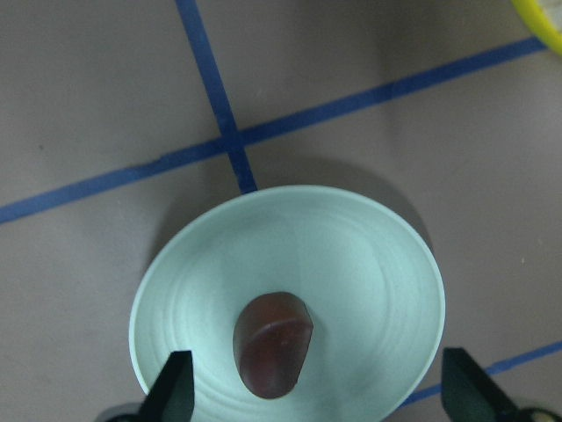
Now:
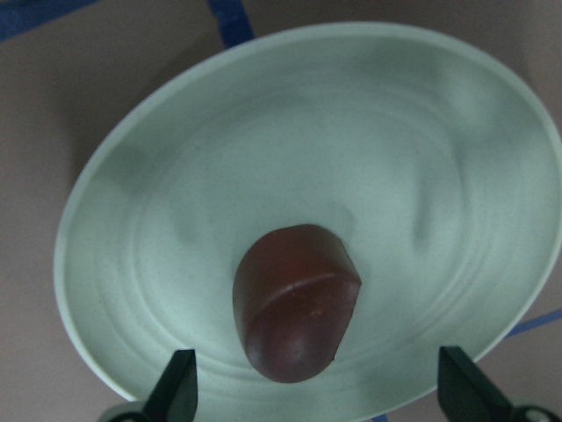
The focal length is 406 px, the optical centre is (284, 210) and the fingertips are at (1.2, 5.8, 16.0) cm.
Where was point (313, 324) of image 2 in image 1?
[283, 351]
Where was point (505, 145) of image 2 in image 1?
[401, 249]
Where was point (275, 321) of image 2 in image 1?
[258, 348]
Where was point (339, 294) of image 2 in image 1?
[299, 332]
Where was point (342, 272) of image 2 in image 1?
[301, 318]
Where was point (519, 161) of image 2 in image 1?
[411, 259]
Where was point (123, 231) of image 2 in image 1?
[170, 290]
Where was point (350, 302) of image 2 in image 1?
[306, 339]
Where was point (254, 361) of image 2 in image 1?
[244, 378]
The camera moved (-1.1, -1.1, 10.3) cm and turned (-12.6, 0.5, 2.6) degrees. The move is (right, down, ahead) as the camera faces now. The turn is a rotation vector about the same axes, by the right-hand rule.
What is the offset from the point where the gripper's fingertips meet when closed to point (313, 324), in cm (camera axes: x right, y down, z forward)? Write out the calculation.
In image 1: (283, 351)
Lens distortion: small
Corrected for the turn = (283, 351) rotated by (12.6, -0.5, -2.6) degrees = (284, 257)
Disparity in y = 257 − 324 = -67 px
Pixels from centre = 257 − 210 = 47 px
Depth = (focal length × move down − pixels from centre × move ahead) ÷ disparity = (406 × (-1.1) − 47 × 10.3) ÷ (-67) = (-446.6 − 484.1) ÷ (-67) = -930.7 ÷ (-67) = 13.9 cm
Right of the camera = (x − centre x) × depth ÷ focal length = (313 − 284) × 13.9 ÷ 406 = 1.0 cm
Down from the camera = (y − centre y) × depth ÷ focal length = (324 − 210) × 13.9 ÷ 406 = 3.9 cm
From the fingertips = (right, down, depth) − fingertips = (1.0, 3.9, 13.9) − (1.2, 5.8, 16.0) = (-0.2, -1.9, -2.1) cm
Is that point where the fingertips would close? no
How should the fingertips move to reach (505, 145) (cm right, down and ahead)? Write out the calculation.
In image 1: (401, 249)
Lens distortion: small
Corrected for the turn = (401, 249) rotated by (12.6, -0.5, -2.6) degrees = (397, 154)
Disparity in x = 397 − 505 = -108 px
Pixels from centre = 397 − 284 = 113 px
Depth = (focal length × move right − pixels from centre × move ahead) ÷ disparity = (406 × (-1.1) − 113 × 10.3) ÷ (-108) = (-446.6 − 1163.9) ÷ (-108) = -1610.5 ÷ (-108) = 14.9 cm
Right of the camera = (x − centre x) × depth ÷ focal length = (505 − 284) × 14.9 ÷ 406 = 8.1 cm
Down from the camera = (y − centre y) × depth ÷ focal length = (145 − 210) × 14.9 ÷ 406 = -2.4 cm
From the fingertips = (right, down, depth) − fingertips = (8.1, -2.4, 14.9) − (1.2, 5.8, 16.0) = (6.9, -8.2, -1.1) cm
Is that point where the fingertips would close? no
